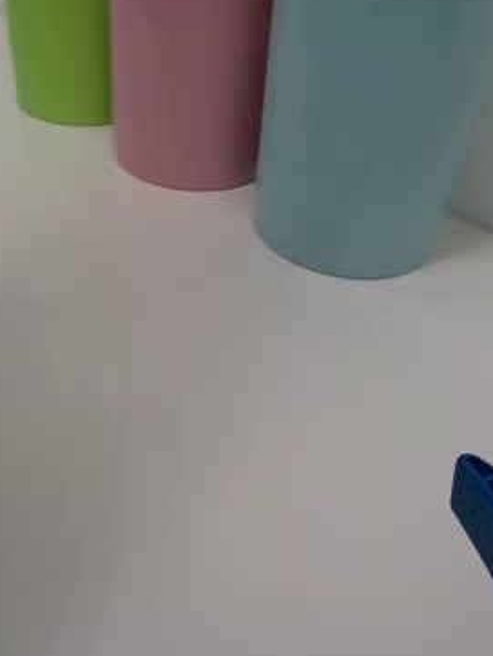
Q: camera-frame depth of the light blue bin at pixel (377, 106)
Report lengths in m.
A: 0.453
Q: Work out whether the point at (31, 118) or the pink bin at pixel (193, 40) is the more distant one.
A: point at (31, 118)
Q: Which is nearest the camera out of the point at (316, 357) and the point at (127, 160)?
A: point at (316, 357)
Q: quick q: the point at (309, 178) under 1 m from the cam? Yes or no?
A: yes
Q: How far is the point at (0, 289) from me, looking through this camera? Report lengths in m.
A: 0.493
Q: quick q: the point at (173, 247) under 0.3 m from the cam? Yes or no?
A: no
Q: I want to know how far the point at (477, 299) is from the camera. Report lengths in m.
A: 0.541
